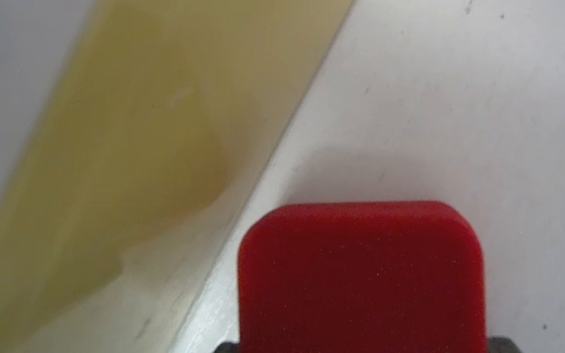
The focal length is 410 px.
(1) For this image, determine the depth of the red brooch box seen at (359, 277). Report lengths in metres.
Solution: ~0.082 metres
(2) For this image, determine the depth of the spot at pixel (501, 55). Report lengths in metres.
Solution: ~0.098 metres
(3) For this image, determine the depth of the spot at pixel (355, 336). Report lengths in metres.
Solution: ~0.083 metres
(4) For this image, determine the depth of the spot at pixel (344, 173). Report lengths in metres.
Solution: ~0.115 metres
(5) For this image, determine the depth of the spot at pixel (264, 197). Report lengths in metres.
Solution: ~0.123 metres
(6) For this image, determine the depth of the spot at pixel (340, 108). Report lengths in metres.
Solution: ~0.112 metres
